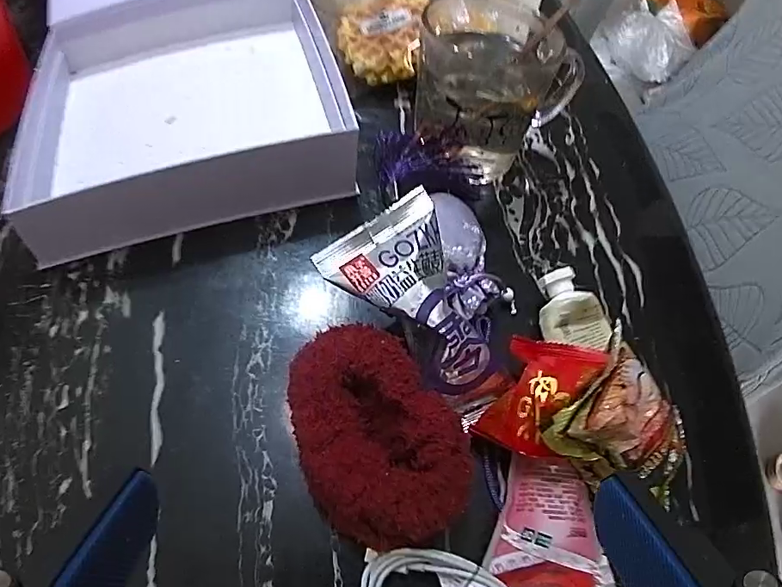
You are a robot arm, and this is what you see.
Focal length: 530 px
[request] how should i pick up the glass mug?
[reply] hold it by the handle and keep it level, since it's glass and has liquid in it.
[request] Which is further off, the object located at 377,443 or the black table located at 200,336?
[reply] The black table.
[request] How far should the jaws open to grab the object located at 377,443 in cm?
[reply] 7 cm.
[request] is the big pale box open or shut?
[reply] it's open, and you can see its white inside.
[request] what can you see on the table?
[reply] there's a pale box, a glass mug, a fuzzy dark red ring, some snack packets, a small bottle, a pink tube, a purple pouch with a tassel and a white cable.
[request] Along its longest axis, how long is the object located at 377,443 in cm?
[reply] 10 cm.
